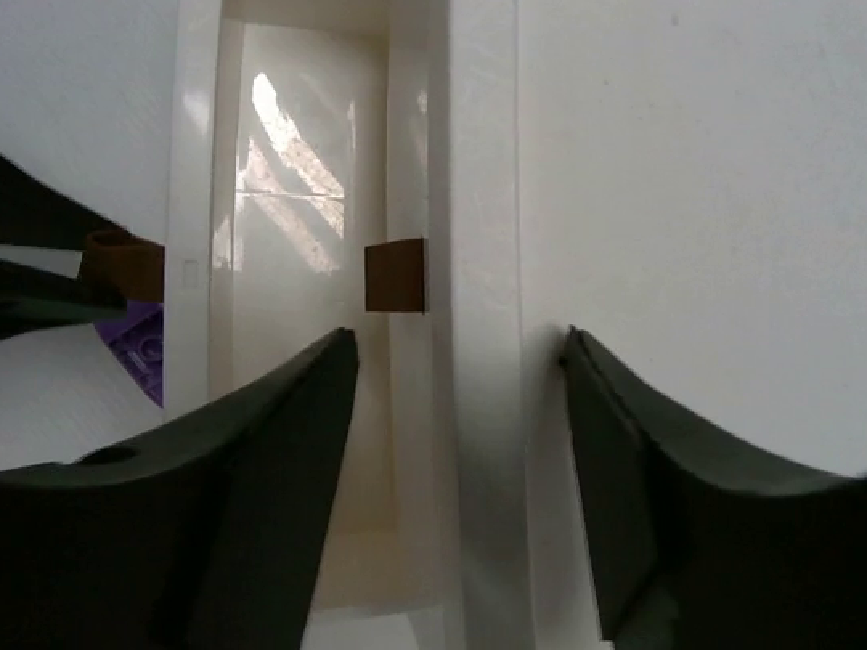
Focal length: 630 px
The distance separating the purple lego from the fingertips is 0.239 meters.
